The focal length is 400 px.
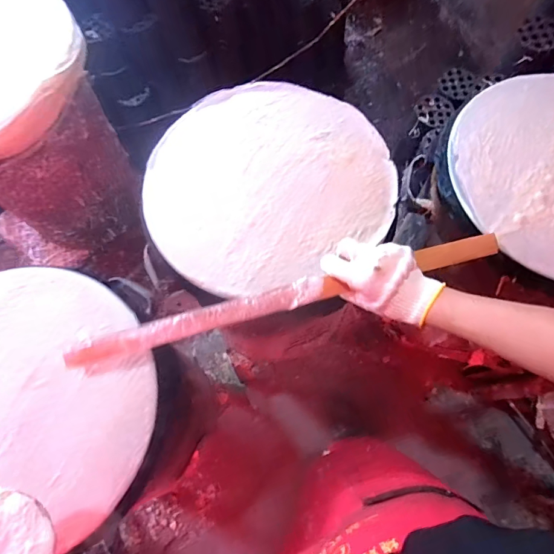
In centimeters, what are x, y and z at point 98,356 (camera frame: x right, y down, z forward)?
(-22.0, 9.8, 49.0)

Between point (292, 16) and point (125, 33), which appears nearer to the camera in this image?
point (125, 33)

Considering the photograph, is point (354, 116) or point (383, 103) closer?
point (354, 116)

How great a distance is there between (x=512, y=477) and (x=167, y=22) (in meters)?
1.620

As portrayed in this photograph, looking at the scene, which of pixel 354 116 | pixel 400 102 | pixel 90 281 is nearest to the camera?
pixel 90 281

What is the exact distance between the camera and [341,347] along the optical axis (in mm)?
1359

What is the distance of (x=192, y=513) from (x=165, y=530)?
0.086 metres

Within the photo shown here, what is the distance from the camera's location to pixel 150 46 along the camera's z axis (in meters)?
1.100

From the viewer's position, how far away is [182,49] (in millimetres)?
1114

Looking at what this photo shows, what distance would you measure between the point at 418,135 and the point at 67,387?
3.109ft

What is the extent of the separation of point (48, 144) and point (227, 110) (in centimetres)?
31.1

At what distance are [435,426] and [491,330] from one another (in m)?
1.026

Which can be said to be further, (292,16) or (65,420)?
(292,16)

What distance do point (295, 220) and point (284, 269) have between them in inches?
3.02

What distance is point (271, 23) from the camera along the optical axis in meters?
1.258

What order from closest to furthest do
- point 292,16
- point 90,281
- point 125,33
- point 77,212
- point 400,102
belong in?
point 90,281
point 77,212
point 125,33
point 292,16
point 400,102

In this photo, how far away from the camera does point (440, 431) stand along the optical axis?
1275mm

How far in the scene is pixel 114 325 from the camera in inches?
21.39

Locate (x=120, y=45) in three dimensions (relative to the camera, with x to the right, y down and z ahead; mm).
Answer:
(-408, -602, 1084)

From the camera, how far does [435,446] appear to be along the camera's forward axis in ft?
4.181

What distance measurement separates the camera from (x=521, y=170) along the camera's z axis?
603mm

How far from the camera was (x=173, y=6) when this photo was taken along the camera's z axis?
41.20 inches

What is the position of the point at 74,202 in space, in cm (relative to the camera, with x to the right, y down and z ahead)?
(-41.7, -15.3, 83.7)
